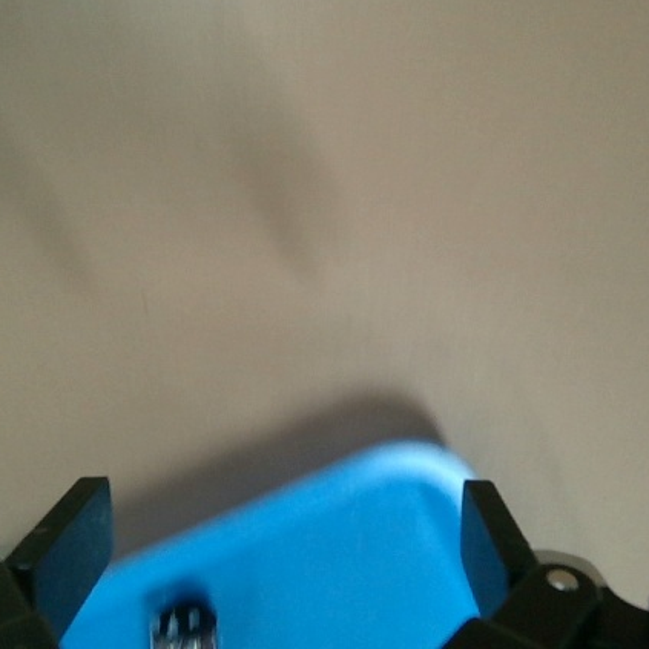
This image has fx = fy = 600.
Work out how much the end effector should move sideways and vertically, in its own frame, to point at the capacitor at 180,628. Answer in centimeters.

left 5.4 cm, down 9.9 cm

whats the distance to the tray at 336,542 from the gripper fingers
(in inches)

5.3 in

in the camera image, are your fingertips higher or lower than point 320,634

higher

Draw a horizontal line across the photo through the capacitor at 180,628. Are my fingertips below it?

no

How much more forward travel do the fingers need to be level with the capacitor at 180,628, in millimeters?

91 mm

